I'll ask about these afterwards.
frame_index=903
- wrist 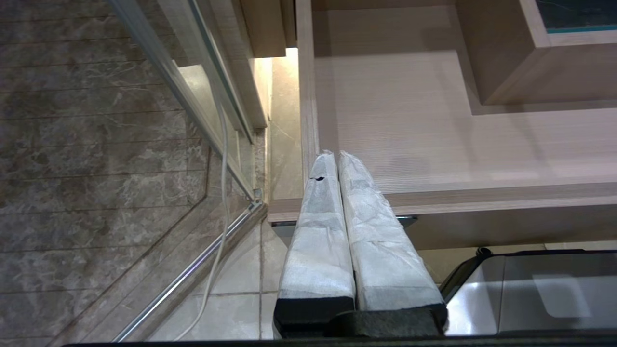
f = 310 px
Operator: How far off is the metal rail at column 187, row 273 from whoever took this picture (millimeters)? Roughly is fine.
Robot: 597
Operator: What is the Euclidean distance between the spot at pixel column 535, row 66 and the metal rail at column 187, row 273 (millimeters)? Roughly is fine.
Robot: 637
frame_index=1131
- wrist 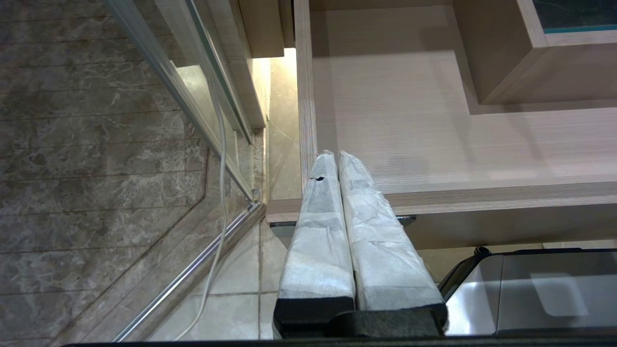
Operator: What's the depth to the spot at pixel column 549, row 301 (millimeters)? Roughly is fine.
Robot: 382
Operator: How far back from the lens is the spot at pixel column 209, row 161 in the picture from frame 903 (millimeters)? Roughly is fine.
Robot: 717
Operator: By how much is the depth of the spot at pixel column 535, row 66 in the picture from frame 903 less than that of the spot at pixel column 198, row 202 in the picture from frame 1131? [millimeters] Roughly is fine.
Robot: 291
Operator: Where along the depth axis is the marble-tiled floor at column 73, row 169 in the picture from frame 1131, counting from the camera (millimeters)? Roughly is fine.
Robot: 700
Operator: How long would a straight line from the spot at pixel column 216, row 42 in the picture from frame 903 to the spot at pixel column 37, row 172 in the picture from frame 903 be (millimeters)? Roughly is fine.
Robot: 576
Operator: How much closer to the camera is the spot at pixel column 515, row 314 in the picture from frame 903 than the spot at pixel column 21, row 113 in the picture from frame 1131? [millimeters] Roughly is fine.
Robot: 380
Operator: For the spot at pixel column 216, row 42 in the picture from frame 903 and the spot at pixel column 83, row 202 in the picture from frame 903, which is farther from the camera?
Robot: spot at pixel column 83, row 202 in the picture from frame 903
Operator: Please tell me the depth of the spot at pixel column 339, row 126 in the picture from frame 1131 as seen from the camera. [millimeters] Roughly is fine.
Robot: 452
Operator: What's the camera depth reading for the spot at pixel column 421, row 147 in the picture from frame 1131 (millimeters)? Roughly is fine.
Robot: 439
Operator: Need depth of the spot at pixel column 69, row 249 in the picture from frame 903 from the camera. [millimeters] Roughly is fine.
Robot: 635
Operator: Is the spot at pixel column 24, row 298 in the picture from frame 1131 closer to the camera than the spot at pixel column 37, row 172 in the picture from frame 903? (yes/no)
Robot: Yes.
